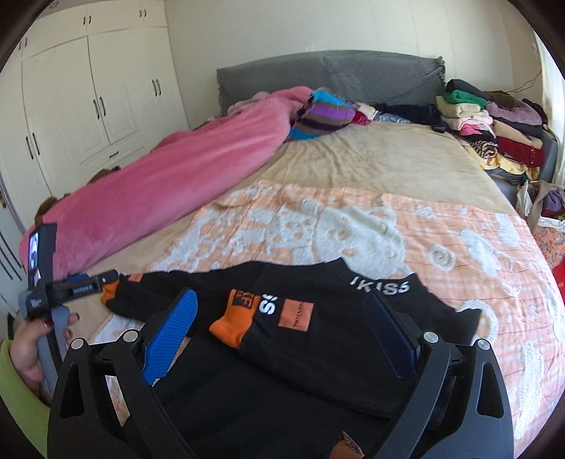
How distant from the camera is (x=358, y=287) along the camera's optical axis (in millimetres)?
308

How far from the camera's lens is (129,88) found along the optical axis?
4.778ft

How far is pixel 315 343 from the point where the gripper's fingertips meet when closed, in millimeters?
169

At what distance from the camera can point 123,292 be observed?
1.154 ft

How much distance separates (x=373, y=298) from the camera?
0.098 metres

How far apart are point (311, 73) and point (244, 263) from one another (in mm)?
1835

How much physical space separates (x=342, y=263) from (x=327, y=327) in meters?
0.114

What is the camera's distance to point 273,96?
1149 mm

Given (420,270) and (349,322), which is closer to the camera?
(349,322)

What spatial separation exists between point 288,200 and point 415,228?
31.7 centimetres

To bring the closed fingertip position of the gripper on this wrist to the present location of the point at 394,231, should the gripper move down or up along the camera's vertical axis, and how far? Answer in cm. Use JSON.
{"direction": "up", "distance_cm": 3.8}

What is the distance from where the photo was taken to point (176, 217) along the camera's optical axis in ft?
1.902

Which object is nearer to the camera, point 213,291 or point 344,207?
point 213,291

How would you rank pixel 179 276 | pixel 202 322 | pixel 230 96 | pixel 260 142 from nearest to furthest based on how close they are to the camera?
pixel 202 322, pixel 179 276, pixel 260 142, pixel 230 96

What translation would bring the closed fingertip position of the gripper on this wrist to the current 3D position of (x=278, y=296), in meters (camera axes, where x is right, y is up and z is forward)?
(-0.004, -0.059, 0.185)

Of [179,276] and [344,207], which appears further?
[344,207]

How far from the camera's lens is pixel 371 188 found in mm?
567

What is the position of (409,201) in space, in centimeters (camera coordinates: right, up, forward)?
(33.7, 8.1, 49.4)

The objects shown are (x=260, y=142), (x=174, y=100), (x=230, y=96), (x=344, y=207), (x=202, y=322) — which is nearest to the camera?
(x=202, y=322)

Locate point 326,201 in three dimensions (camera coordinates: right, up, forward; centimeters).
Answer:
(11.4, 7.8, 53.2)

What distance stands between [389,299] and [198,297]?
29.7cm

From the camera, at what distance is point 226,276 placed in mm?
355

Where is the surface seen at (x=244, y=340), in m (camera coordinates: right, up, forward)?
(-0.045, -0.137, 0.246)

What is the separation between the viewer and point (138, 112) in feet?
5.537

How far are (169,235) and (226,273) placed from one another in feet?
0.854

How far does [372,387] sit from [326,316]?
0.121m

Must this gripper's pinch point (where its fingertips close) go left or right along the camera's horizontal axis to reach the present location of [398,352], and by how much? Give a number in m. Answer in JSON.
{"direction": "right", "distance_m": 0.047}
